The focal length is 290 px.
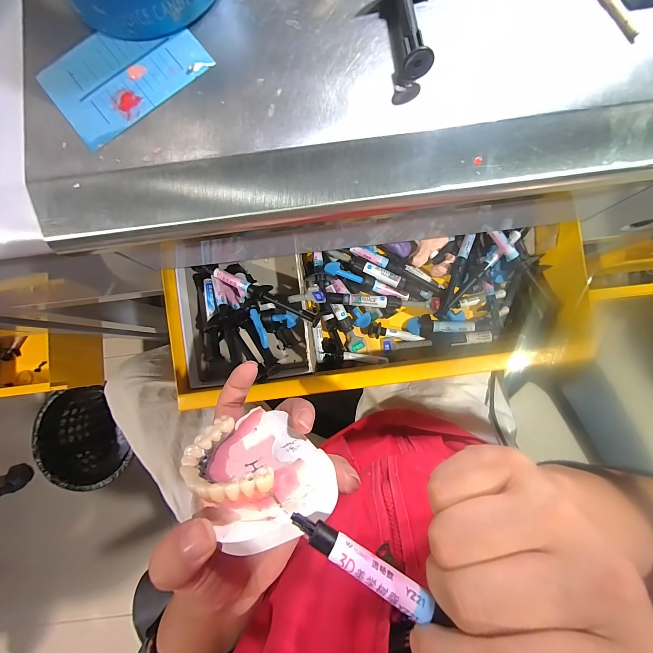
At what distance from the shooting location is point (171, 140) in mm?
155

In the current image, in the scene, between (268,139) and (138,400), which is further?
(138,400)

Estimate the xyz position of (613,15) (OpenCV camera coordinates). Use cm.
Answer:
(15.1, -16.4, 15.3)

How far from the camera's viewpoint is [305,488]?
0.446ft

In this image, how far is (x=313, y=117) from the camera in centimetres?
15.4

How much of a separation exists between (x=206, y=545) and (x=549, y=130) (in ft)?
0.86

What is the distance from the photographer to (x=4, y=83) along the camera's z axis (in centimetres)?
17.1

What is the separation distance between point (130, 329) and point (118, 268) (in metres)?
0.27

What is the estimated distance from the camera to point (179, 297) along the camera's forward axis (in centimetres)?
29.4

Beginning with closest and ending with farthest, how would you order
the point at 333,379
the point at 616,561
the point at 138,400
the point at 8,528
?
the point at 616,561, the point at 333,379, the point at 138,400, the point at 8,528

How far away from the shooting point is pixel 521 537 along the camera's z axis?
0.10 m

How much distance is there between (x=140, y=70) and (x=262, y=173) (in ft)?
0.29

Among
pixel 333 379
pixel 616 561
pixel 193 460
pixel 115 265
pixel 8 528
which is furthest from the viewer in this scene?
pixel 8 528

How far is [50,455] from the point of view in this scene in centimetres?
73.3

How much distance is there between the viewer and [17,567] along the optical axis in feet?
3.20

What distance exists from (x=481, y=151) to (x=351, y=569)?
0.20 meters

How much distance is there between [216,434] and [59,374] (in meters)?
0.58

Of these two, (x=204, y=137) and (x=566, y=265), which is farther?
(x=566, y=265)

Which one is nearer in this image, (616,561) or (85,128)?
(616,561)

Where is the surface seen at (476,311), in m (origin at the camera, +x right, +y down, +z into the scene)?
(0.172, -0.018, 0.331)

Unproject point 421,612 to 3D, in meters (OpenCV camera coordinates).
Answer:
(0.035, 0.106, 0.108)

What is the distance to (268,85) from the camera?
156 millimetres

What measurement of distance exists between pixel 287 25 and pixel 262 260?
204 millimetres
